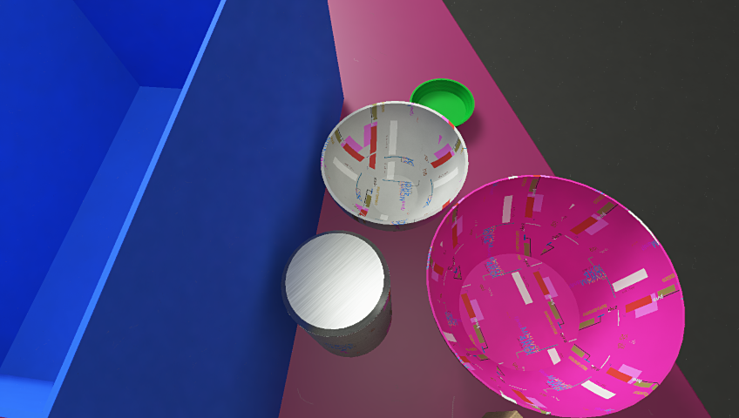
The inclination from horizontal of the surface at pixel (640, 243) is 79°.
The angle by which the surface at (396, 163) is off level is 44°.
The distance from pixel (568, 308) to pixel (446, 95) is 262 mm.
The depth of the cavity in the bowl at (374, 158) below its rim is 68 mm.
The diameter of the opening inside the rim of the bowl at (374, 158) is 124 mm.
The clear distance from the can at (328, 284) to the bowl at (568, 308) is 25 mm.
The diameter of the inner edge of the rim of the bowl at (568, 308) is 168 mm.
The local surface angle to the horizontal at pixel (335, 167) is 67°.
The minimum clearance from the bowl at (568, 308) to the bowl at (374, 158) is 12 mm.
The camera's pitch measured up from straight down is 27°.
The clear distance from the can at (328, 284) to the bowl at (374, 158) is 27 mm.
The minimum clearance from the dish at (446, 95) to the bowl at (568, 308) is 125 mm.
